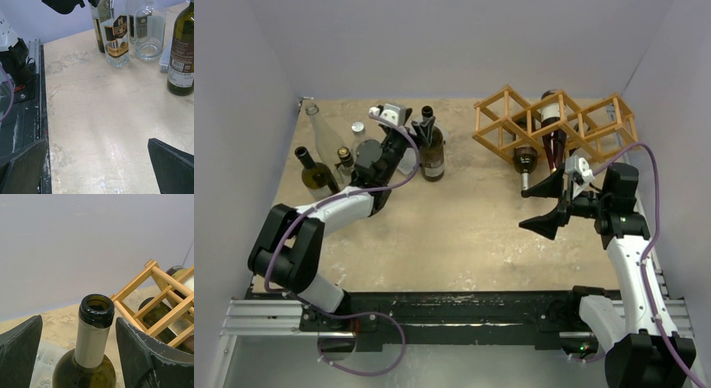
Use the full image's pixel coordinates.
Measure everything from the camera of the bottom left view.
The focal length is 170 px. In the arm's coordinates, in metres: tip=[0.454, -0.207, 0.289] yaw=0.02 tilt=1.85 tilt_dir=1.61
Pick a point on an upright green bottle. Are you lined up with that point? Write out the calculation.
Upright green bottle: pixel (91, 351)
Spot straight below the gripper: (78, 320)
Gap right in the image ≈ 0.014 m
Gap up in the image ≈ -0.007 m
Image right, in the arm's axes = (cos(yaw), sin(yaw)) = (cos(0.02), sin(0.02)) = (1.000, 0.020)
Image up, in the arm's axes = (-sin(yaw), cos(yaw)) = (-0.020, 1.000)
Move = gap right × image right + gap up × image up = 0.014 × (1.000, 0.020) + (-0.007) × (-0.020, 1.000) = (0.014, -0.007) m
New position = tip + move = (0.454, -0.207) + (0.014, -0.007) = (0.468, -0.214) m
Length of the move = √(0.014² + (-0.007)²) = 0.016 m
Lined up (within 0.02 m)? 0.016 < 0.02, so yes
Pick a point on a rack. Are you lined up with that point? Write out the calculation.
Rack: pixel (171, 283)
Spot straight below the gripper: (78, 320)
Gap right in the image ≈ 0.164 m
Gap up in the image ≈ 0.159 m
Image right, in the arm's axes = (cos(yaw), sin(yaw)) = (cos(0.02), sin(0.02)) = (1.000, 0.020)
Image up, in the arm's axes = (-sin(yaw), cos(yaw)) = (-0.020, 1.000)
Move = gap right × image right + gap up × image up = 0.164 × (1.000, 0.020) + 0.159 × (-0.020, 1.000) = (0.161, 0.162) m
New position = tip + move = (0.454, -0.207) + (0.161, 0.162) = (0.615, -0.045) m
Length of the move = √(0.161² + 0.162²) = 0.228 m
Lined up (within 0.02 m)? 0.228 ≥ 0.02, so no
